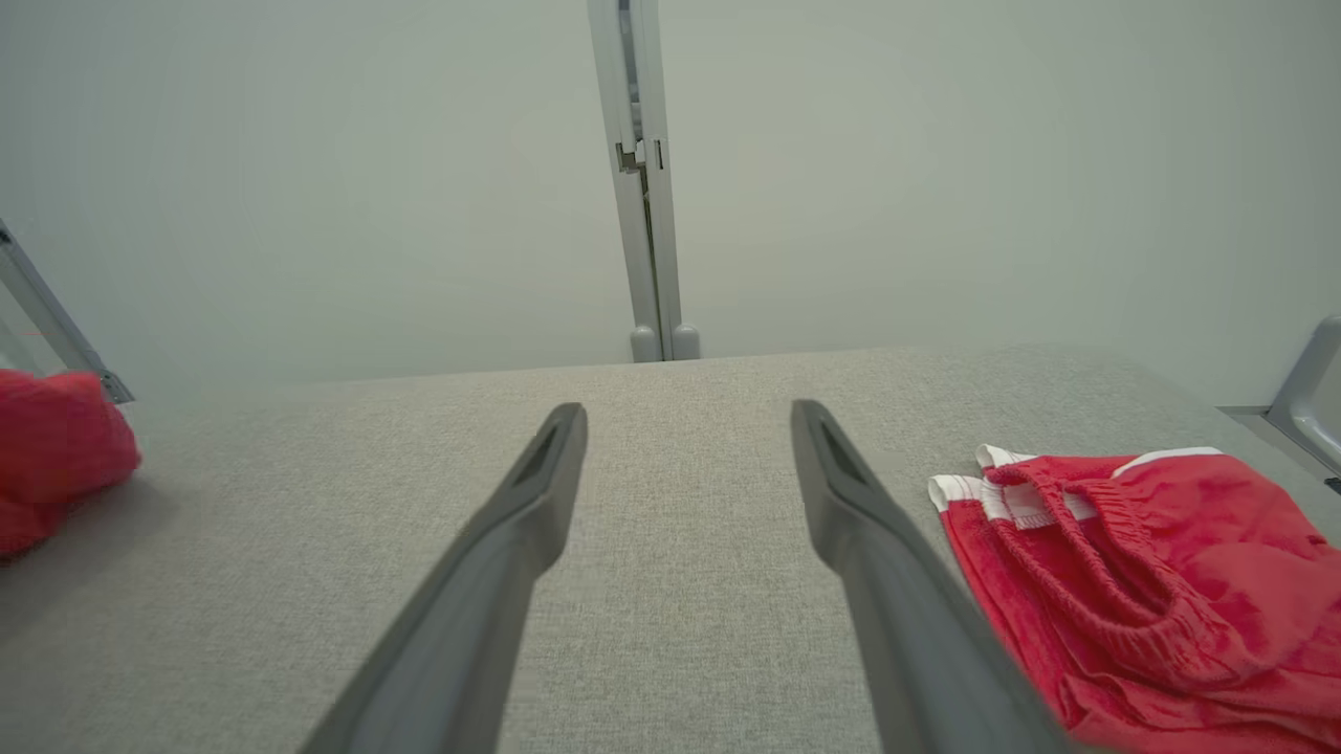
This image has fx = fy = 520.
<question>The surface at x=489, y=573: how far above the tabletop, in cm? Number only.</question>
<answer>16.3</answer>
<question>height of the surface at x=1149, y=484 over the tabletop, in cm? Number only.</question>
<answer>3.2</answer>
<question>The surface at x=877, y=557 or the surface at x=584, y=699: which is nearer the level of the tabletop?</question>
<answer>surface at x=584, y=699</answer>
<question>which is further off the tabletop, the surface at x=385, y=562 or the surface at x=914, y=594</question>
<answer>surface at x=914, y=594</answer>
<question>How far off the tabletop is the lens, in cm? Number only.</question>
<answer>22.0</answer>
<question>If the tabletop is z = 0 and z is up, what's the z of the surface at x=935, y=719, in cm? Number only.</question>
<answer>15.7</answer>
